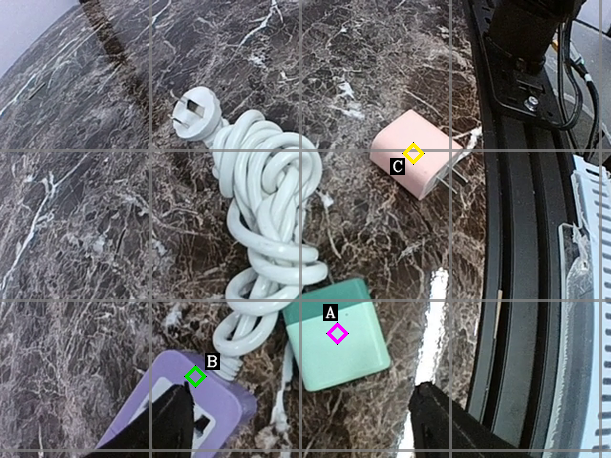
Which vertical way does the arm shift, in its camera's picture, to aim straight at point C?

up

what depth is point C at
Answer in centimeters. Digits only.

17.6

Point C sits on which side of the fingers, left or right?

right

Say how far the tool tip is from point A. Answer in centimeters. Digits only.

4.9

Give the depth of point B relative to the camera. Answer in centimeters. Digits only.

13.0

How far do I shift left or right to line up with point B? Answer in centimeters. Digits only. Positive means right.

-4.7

